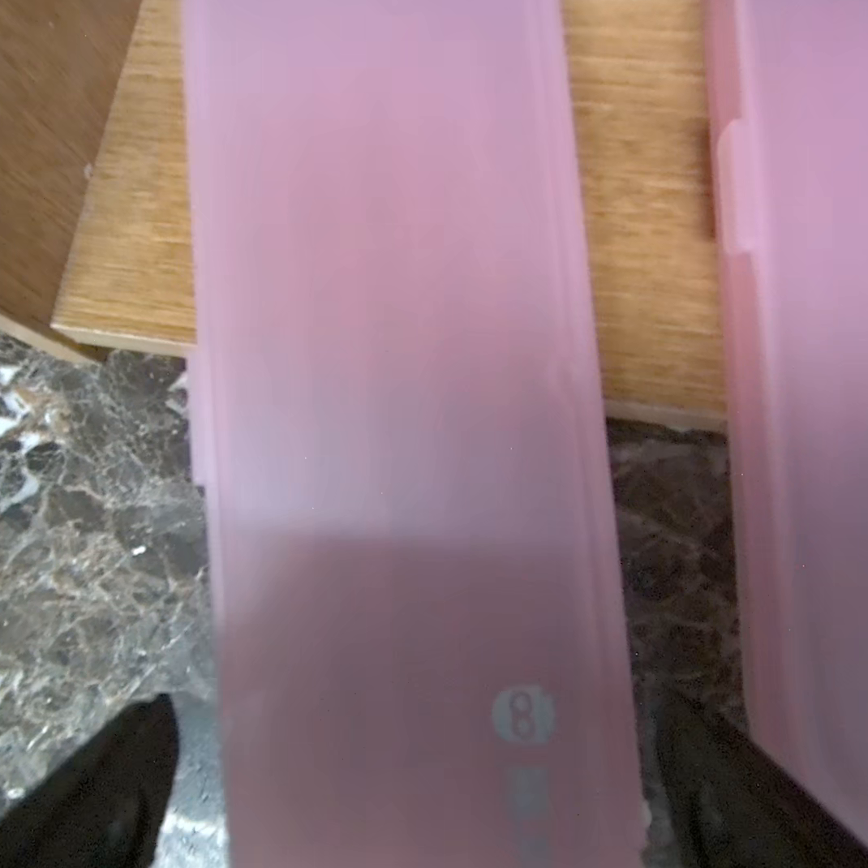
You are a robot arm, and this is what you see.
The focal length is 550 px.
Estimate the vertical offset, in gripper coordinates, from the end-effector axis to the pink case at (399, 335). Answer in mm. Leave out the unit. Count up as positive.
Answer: 50
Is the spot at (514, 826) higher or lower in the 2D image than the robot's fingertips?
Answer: lower
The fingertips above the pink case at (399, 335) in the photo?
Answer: no
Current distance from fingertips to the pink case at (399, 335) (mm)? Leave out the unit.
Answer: 68
